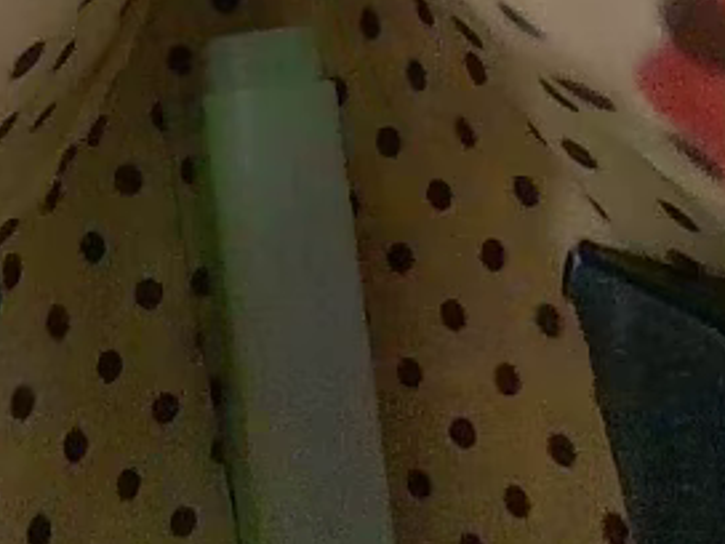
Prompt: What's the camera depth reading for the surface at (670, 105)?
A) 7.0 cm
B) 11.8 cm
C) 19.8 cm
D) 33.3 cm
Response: A

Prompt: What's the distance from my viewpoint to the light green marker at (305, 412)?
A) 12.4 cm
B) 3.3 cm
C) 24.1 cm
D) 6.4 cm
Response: A

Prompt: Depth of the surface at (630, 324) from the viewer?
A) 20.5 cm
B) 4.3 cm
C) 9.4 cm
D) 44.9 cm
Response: C

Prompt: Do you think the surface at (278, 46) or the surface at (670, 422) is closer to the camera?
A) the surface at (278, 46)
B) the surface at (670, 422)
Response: B

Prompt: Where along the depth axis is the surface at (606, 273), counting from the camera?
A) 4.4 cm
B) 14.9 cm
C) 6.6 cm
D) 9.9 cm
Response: D

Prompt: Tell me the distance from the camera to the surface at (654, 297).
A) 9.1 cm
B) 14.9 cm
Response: A

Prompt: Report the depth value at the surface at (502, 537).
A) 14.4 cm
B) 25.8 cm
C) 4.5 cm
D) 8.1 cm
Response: A

